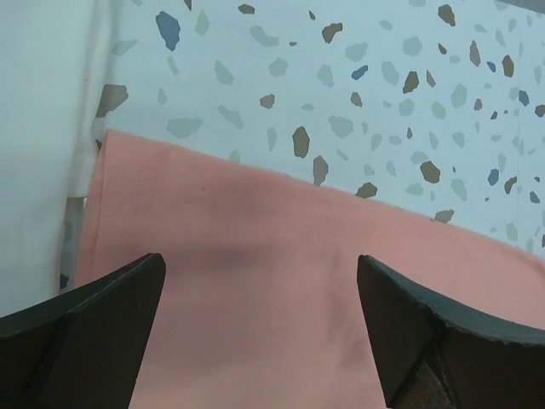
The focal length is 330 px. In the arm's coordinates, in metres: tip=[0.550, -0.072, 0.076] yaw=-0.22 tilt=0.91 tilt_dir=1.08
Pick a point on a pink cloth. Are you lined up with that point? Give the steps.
Pink cloth: at (260, 325)
Where the gripper would land if lowered vertically: (231, 248)
Gap right in the picture: about 0.018 m
Gap up in the picture: about -0.050 m
Picture right, in the arm's axes = (cos(yaw), sin(yaw)) = (cos(-0.22), sin(-0.22)) = (0.976, -0.218)
Picture up, in the arm's axes = (-sin(yaw), cos(yaw)) = (0.218, 0.976)
Move = gap right * picture right + gap up * picture up = 0.018 * (0.976, -0.218) + (-0.050) * (0.218, 0.976) = (0.007, -0.053) m
New position = tip + move = (0.550, -0.072) + (0.007, -0.053) = (0.557, -0.125) m
Distance to move = sqrt(0.007^2 + (-0.053)^2) = 0.053 m
Lined up (within 0.02 m)? 0.053 >= 0.02, so no
